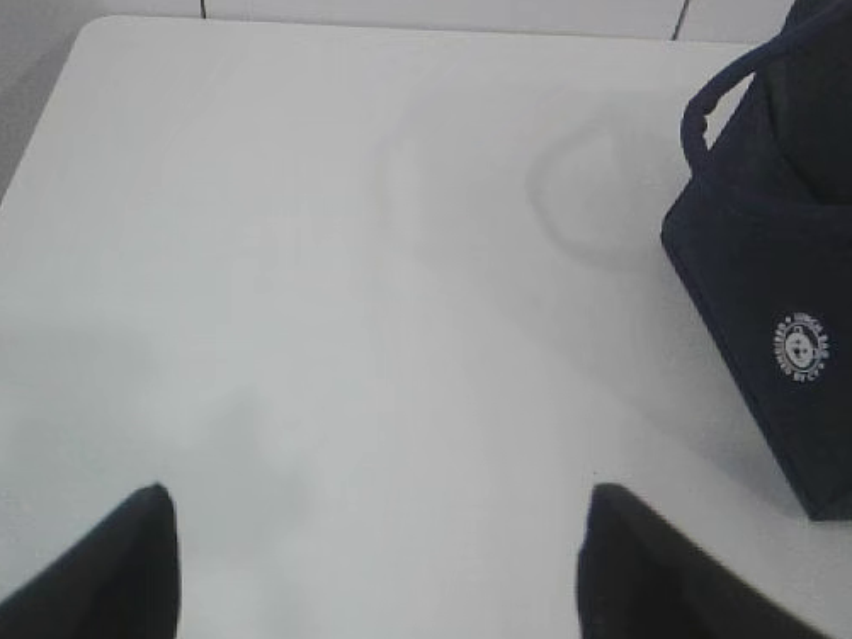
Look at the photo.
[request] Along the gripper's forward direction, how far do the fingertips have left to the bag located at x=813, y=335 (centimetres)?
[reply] 22.0 cm.
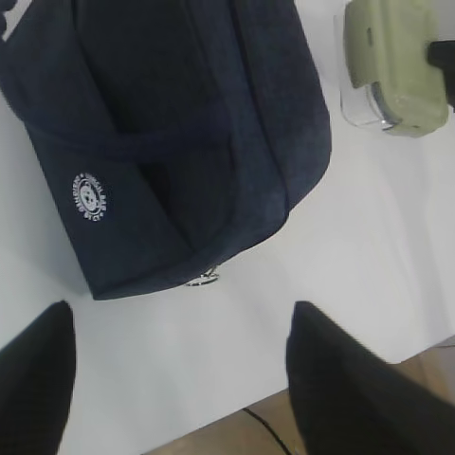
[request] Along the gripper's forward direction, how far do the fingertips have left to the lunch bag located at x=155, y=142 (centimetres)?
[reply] 5.8 cm.
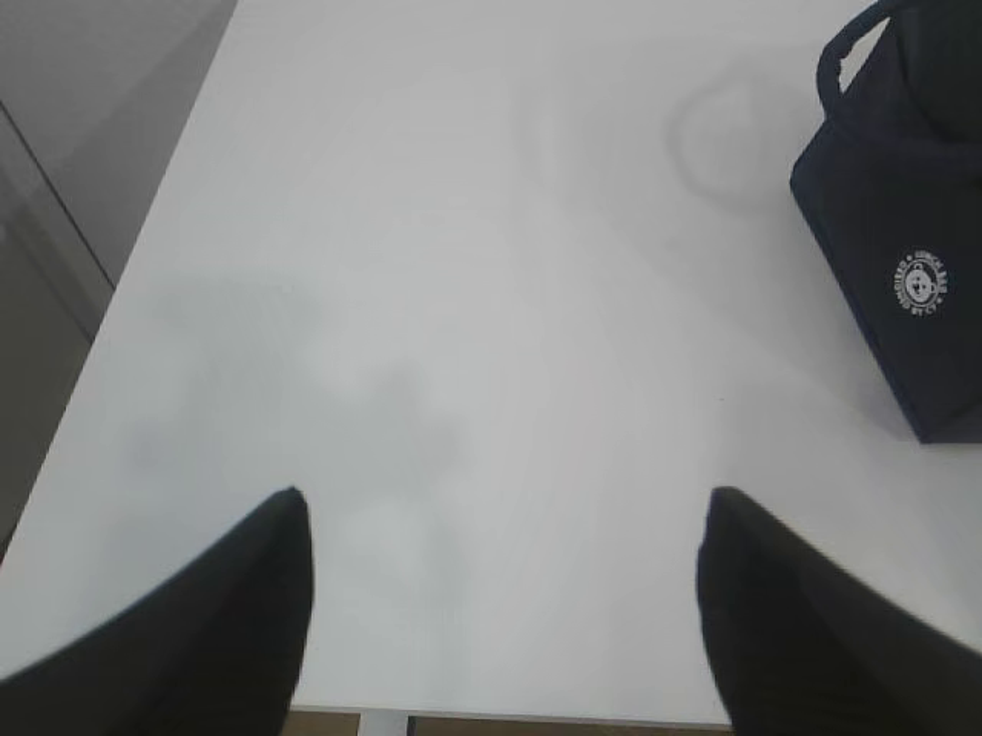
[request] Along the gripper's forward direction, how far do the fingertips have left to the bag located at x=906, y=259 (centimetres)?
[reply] 23.6 cm.
